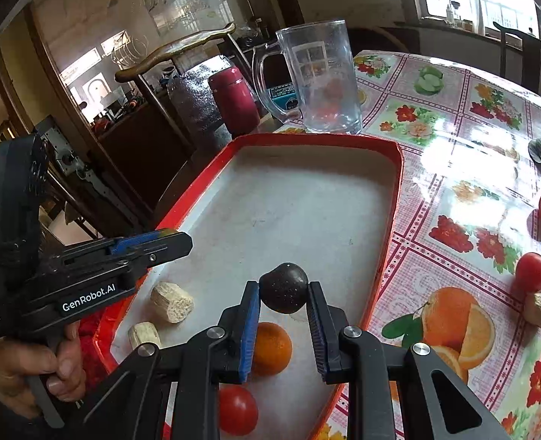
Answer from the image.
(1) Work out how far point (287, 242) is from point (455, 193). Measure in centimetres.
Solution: Estimated: 17.0 centimetres.
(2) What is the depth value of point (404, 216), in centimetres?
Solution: Maybe 17.6 centimetres.
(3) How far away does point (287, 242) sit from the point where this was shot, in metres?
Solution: The camera is 0.196 metres from point (287, 242).
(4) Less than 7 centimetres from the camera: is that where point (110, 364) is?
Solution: nope
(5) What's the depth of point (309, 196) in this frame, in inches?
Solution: Maybe 8.7 inches.
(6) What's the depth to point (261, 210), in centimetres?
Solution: 23.1 centimetres.
